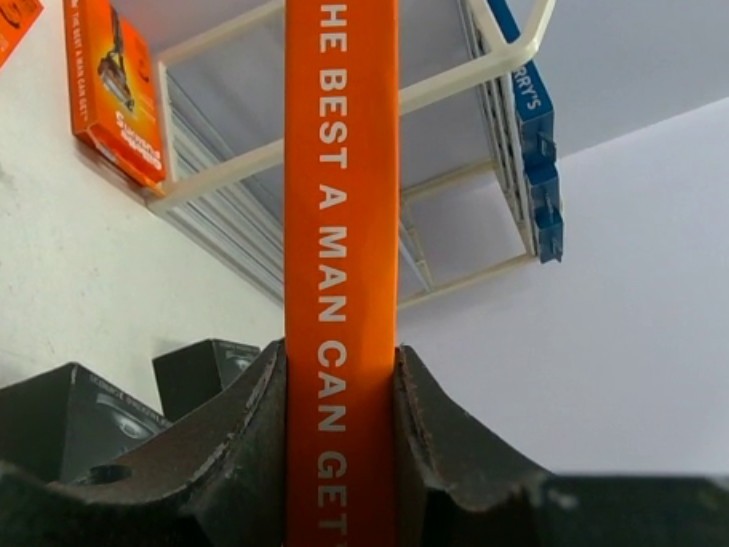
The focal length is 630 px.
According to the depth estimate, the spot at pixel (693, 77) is ninety-three centimetres from the camera.
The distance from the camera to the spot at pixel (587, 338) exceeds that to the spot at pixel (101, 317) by forty-six centimetres.
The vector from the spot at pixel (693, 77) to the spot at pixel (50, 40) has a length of eighty-six centimetres.
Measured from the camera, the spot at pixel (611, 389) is eighty-nine centimetres away.
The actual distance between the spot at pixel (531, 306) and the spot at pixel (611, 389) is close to seventeen centimetres.
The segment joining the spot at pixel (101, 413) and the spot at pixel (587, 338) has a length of seventy-five centimetres.
